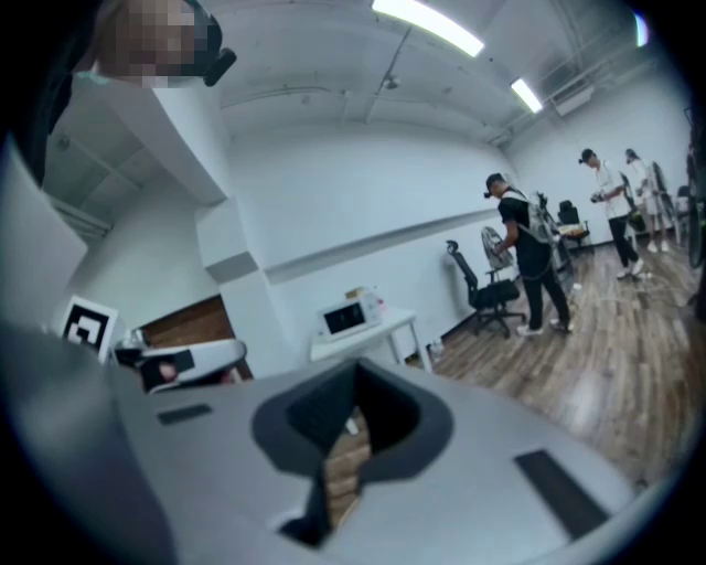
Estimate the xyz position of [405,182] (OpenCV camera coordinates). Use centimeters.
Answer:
(59.5, -117.0, 181.9)

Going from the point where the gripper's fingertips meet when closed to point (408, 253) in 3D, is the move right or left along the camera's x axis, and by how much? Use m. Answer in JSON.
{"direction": "right", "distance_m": 0.621}

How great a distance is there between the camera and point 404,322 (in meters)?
1.149

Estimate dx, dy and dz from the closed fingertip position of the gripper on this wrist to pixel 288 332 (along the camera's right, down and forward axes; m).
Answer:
(-0.609, 0.440, 1.284)

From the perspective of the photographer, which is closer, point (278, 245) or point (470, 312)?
point (278, 245)

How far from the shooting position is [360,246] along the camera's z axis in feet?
5.710

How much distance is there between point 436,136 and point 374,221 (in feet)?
7.269

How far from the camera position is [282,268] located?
151.3 cm

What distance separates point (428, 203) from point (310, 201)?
1415 mm

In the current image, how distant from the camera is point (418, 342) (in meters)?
1.185

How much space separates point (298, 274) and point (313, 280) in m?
0.163

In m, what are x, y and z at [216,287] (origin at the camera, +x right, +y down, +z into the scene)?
(-1.242, 0.083, 1.212)

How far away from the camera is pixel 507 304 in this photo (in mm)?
1814

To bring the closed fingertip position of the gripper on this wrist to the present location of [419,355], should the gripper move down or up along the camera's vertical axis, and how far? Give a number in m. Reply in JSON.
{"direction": "down", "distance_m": 0.570}

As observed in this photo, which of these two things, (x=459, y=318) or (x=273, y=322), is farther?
(x=459, y=318)

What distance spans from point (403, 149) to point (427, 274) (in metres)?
1.729

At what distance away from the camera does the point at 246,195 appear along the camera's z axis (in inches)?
52.66

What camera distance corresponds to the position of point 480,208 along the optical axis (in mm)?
2189

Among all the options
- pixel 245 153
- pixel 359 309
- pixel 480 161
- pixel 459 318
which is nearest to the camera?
pixel 359 309

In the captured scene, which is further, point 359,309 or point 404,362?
point 404,362

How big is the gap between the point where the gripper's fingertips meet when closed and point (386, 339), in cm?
176.3

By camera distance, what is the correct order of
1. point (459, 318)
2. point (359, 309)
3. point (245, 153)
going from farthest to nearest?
point (459, 318)
point (245, 153)
point (359, 309)

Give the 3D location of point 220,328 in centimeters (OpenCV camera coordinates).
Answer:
(-130.9, 48.1, 128.6)

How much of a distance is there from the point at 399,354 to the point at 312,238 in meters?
1.499

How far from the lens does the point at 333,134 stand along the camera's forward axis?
1641 mm

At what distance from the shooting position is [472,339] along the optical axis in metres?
1.661

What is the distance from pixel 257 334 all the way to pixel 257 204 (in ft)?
3.902
